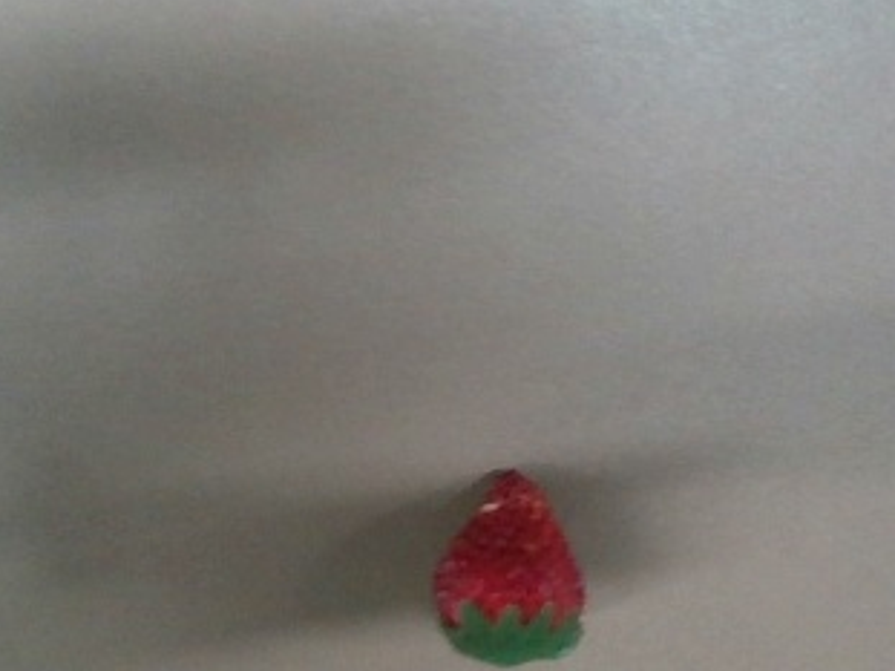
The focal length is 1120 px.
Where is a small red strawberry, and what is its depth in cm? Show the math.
Position in the image: (505, 586)
Opposite edges: (474, 516), (538, 658)
Size in pixels = √((538 − 474)² + (658 − 516)²) = 156 px
True size ≈ 3.1 cm
Distance from the camera = focal length × true size / size in pixels = 1120 × 3.1 / 156 = 22.3 cm
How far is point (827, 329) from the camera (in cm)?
23.2
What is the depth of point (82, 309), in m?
0.224
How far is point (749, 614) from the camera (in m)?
0.249
